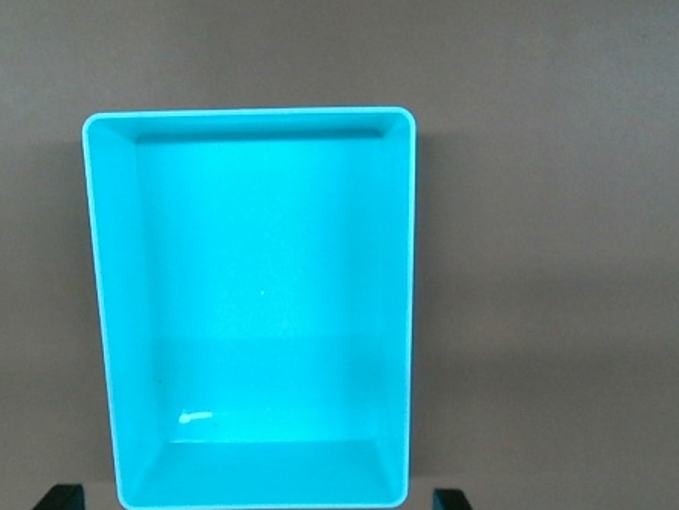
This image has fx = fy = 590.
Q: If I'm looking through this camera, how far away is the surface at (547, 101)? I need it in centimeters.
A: Around 53 cm
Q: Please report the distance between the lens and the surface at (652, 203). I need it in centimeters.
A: Around 55 cm
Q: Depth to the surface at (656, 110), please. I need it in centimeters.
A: Around 53 cm
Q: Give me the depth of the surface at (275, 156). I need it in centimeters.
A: Around 52 cm
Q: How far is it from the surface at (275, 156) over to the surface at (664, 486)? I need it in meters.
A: Around 0.50 m
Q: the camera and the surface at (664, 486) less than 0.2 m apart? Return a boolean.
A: False
